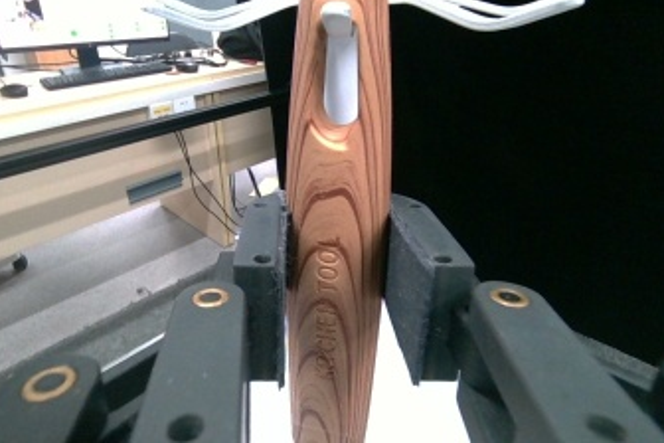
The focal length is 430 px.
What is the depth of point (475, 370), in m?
0.07
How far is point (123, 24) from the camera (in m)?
1.57
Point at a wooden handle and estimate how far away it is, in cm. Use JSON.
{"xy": [338, 155], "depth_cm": 9.1}
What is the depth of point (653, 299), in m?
0.91
